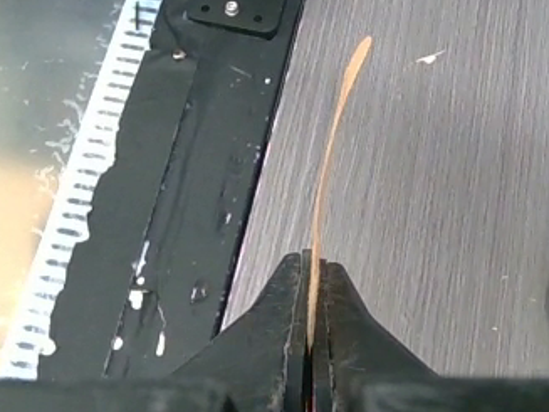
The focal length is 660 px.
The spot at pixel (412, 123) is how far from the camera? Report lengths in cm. 45.8 centimetres
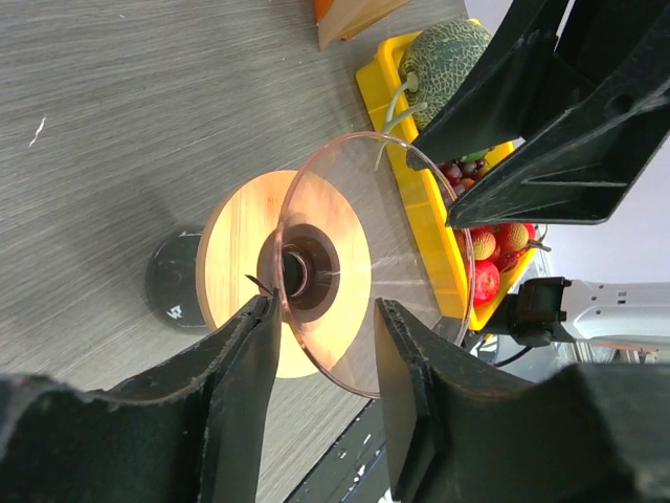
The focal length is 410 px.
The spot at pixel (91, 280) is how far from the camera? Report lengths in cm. 28.9 centimetres
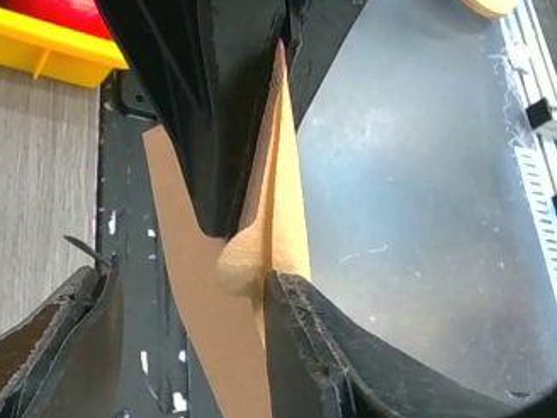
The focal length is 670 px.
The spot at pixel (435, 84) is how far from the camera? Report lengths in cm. 71.4 centimetres
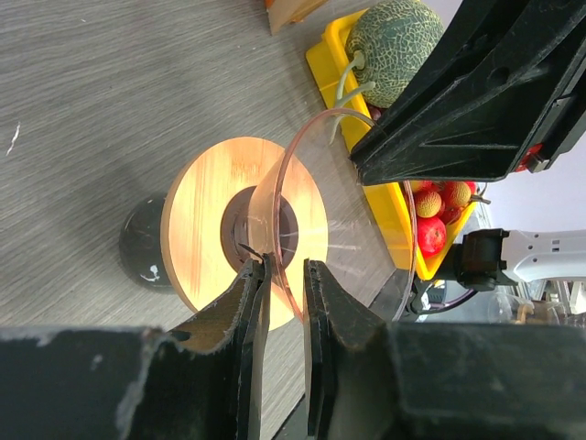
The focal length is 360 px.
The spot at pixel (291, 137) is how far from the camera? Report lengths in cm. 43.4 centimetres
